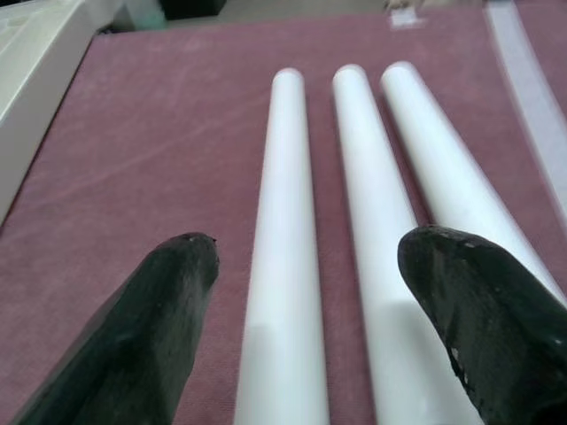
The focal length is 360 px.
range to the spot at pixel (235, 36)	0.401 meters
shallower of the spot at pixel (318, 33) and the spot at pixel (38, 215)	the spot at pixel (38, 215)
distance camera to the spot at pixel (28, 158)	0.268 meters
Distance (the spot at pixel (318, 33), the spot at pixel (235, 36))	0.094 meters
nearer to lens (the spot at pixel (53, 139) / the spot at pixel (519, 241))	the spot at pixel (519, 241)
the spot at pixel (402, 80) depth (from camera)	0.255 meters
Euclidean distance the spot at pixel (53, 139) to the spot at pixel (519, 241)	0.336 meters
